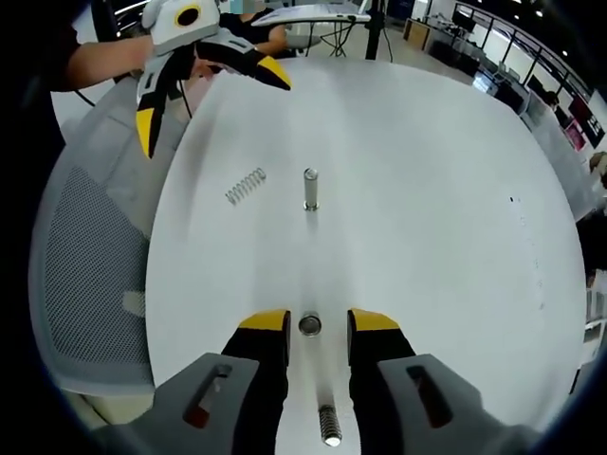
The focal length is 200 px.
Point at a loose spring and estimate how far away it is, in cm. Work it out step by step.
Pixel: (245, 187)
Endpoints: (228, 200), (264, 171)
Size in the image = √((264 − 228)² + (200 − 171)²) = 46 px
True size ≈ 5.5 cm
Depth = focal length × true size ÷ size in the image = 200 × 5.5 ÷ 46 = 23.9 cm
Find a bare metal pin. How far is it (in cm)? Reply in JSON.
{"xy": [311, 189], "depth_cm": 18.2}
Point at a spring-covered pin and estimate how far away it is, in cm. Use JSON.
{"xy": [311, 326], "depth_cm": 16.6}
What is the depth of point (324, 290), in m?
0.182
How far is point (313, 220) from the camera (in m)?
0.212
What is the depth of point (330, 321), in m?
0.170
